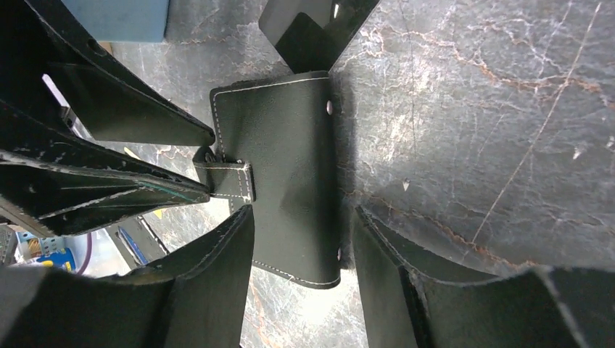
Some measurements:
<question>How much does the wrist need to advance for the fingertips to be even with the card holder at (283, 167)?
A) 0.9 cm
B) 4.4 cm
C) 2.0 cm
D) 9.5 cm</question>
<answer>C)</answer>
